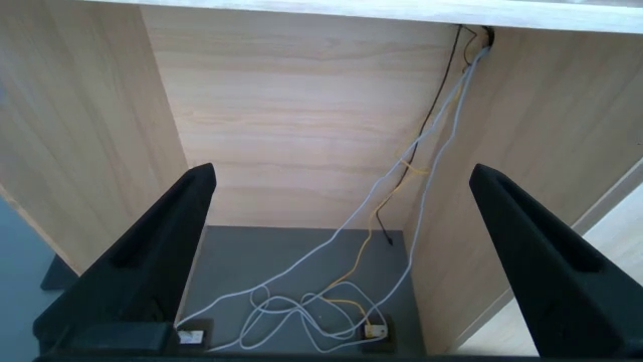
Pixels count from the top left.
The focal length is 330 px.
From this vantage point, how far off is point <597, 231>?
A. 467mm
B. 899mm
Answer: A
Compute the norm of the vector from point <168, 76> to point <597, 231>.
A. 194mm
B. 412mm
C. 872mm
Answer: C
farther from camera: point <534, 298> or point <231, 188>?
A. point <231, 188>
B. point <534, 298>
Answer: A
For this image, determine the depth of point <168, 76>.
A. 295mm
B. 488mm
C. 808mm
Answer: C
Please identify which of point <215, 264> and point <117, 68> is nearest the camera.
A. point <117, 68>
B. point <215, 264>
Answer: A
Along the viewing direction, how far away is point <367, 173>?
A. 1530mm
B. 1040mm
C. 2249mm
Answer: B
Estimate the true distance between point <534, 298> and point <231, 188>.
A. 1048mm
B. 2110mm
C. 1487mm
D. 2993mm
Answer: A
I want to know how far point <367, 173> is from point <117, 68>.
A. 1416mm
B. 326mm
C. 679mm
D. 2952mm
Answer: C
